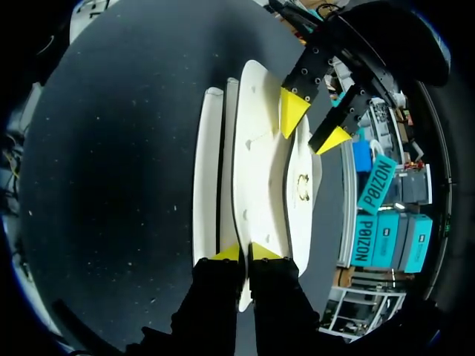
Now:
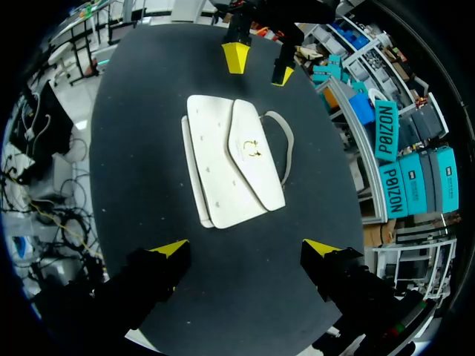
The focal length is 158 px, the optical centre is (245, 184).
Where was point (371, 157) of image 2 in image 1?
[353, 204]
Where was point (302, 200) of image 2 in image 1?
hidden
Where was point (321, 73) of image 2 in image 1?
hidden
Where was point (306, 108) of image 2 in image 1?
hidden
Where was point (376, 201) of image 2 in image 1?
[344, 246]
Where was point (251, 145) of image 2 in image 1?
[304, 182]
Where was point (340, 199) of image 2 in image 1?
[329, 247]
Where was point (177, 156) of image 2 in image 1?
[180, 152]
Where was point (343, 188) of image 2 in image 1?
[334, 235]
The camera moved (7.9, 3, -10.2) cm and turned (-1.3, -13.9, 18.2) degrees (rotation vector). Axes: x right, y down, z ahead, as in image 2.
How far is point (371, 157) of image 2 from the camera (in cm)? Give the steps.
In image 1: (353, 204)
Lens distortion: too large to triangulate
Depth by eye ≈ 71.1 cm
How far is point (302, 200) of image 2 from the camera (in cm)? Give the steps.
In image 1: hidden, so can't triangulate
Depth by eye ≈ 33.1 cm
